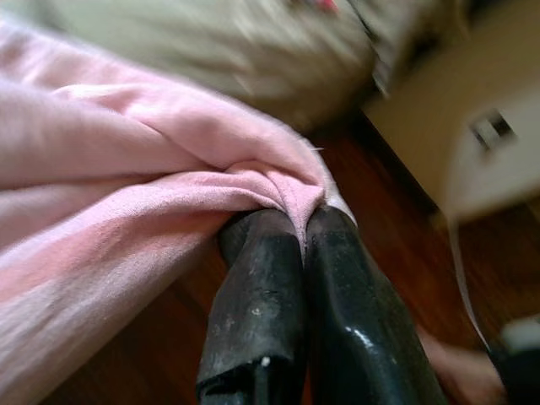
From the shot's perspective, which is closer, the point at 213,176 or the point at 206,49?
the point at 213,176

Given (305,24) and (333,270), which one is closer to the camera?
(333,270)

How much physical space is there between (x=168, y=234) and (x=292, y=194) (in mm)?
34

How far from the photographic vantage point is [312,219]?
0.266 ft

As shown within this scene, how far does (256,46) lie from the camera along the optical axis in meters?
0.416

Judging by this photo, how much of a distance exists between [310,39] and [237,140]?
481 millimetres

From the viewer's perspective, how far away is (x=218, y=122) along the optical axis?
0.320ft

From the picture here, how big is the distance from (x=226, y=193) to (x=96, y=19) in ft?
0.885

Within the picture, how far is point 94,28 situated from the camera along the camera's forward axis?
27.1 cm

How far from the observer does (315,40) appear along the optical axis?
527mm

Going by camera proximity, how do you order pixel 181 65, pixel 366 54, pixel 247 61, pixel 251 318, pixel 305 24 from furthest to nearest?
1. pixel 366 54
2. pixel 305 24
3. pixel 247 61
4. pixel 181 65
5. pixel 251 318

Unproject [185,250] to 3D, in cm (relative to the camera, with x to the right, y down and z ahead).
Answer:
(-2.1, 1.3, 8.8)

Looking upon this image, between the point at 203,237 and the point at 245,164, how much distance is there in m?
0.025

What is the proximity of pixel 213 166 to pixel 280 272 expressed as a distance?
5.1 centimetres

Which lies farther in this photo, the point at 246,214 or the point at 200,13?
the point at 200,13

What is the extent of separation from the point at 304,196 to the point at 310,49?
0.491m

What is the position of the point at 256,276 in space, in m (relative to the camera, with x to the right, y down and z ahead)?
(-0.002, 0.014, 0.060)

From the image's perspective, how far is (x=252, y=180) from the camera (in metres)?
0.093

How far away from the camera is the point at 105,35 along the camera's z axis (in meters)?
0.275

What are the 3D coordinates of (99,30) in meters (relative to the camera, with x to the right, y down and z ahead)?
(-0.135, -0.138, 0.273)

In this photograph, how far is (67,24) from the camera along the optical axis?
256mm

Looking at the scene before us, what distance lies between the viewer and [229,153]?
0.100m

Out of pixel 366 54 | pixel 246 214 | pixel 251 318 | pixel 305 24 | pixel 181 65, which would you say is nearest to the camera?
pixel 251 318
